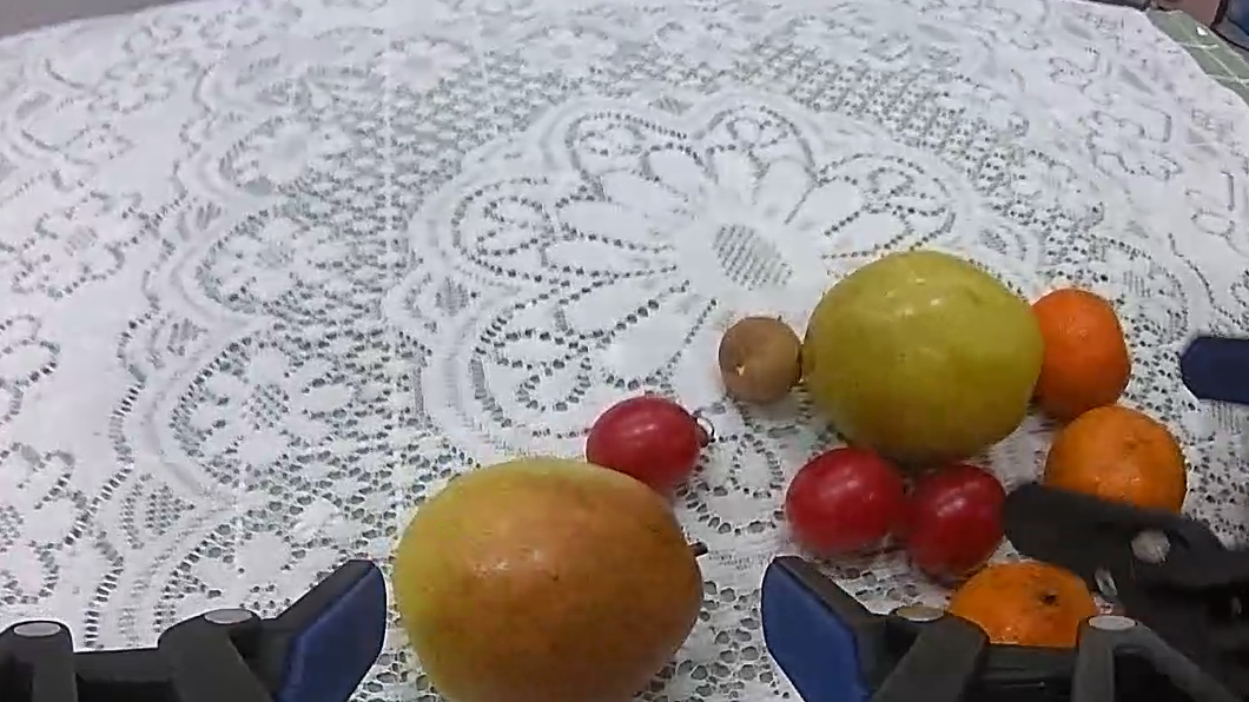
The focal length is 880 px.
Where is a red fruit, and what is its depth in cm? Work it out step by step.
Position in the image: (846, 502)
Endpoints: (834, 450), (857, 550)
Apparent span = sqrt((857 - 834)^2 + (550 - 450)^2) = 103 px
Physical span: about 2.8 cm
Distance = focal length * physical span / apparent span = 880 * 2.8 / 103 = 23.9 cm
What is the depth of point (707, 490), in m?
0.251
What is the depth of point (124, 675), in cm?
8.7
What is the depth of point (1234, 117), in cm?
45.6
